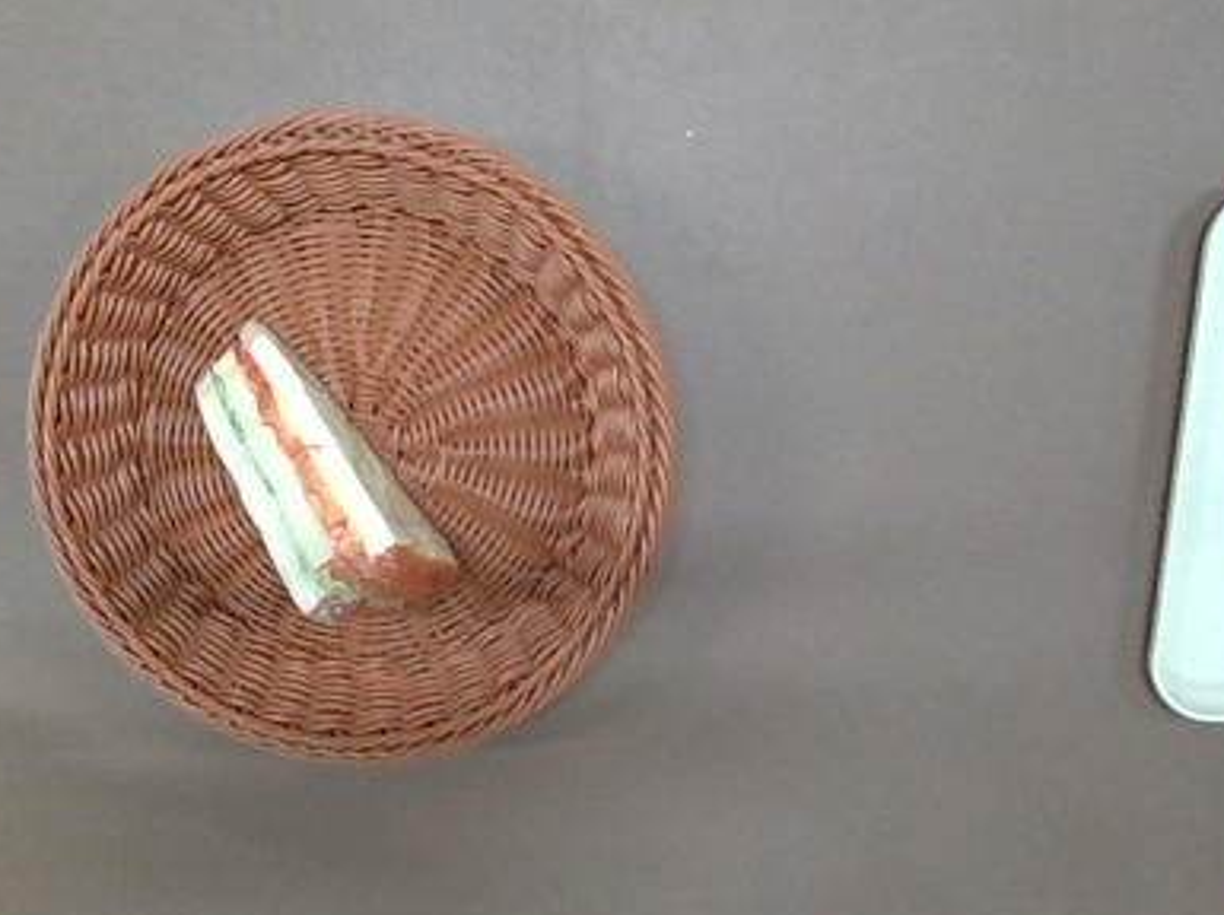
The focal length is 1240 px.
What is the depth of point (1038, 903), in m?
0.657
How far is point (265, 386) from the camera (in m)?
0.546
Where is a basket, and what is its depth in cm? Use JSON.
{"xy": [542, 274], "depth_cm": 56.6}
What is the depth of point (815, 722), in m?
0.636
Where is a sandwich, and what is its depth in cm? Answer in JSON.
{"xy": [316, 471], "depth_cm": 51.5}
